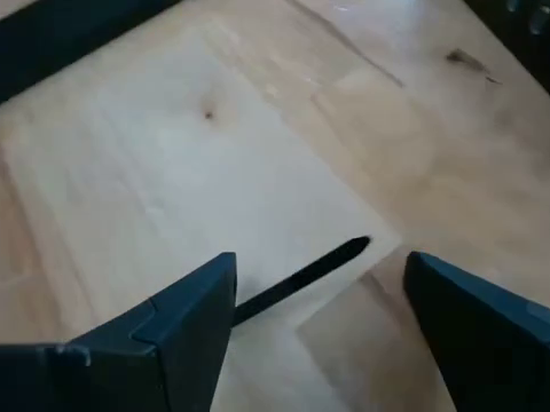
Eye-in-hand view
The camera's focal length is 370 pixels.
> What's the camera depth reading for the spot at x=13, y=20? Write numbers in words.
twenty centimetres
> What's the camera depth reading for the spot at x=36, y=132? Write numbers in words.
seventeen centimetres
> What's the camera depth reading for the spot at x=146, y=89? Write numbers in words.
seventeen centimetres
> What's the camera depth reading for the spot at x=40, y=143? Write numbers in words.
seventeen centimetres
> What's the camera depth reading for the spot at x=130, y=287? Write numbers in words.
thirteen centimetres
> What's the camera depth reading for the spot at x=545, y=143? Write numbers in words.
twelve centimetres
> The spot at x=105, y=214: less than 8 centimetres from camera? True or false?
false
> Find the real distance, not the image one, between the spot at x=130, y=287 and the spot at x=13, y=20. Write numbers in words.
seventeen centimetres
